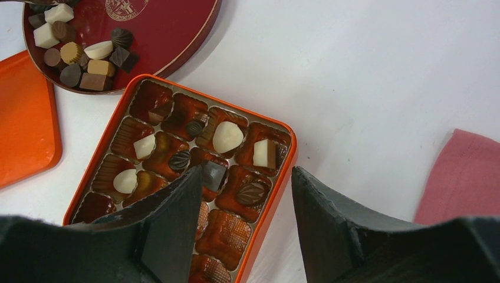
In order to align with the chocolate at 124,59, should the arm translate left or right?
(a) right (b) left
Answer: b
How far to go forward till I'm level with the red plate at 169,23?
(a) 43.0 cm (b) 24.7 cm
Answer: b
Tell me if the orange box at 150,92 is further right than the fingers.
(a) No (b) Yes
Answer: a
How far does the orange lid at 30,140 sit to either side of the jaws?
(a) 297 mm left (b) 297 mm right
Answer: a
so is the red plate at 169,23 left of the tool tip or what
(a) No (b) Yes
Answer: b
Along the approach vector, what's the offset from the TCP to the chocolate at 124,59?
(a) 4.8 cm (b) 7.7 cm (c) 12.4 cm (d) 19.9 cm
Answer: d
